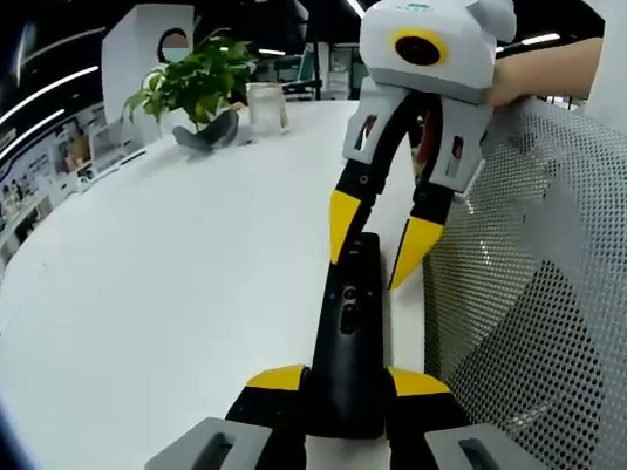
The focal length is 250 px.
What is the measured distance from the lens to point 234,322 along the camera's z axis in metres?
0.16

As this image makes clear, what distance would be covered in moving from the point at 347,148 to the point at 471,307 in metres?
0.15

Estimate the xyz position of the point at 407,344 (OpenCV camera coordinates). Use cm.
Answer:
(5.6, 6.7, 13.3)

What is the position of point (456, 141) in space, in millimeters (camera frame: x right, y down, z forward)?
(83, -58, 124)

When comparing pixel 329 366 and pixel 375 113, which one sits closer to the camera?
pixel 329 366

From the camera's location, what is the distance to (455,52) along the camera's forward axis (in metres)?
0.08

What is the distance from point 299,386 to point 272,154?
447 mm

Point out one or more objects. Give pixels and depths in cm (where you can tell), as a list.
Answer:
- leafy green potted plant [197, 81]: 47.6 cm
- clear glass container [268, 108]

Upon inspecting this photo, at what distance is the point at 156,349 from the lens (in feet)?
0.46

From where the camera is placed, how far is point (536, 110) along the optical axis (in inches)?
4.97

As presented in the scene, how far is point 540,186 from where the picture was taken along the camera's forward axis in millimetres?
122

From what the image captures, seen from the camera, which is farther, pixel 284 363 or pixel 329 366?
pixel 284 363

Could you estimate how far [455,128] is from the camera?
120mm

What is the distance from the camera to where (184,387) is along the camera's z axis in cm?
11.9

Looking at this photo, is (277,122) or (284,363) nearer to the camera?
(284,363)

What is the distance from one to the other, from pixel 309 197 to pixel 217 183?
172mm

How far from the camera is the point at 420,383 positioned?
7.7 centimetres

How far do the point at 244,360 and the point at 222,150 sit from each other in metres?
0.52
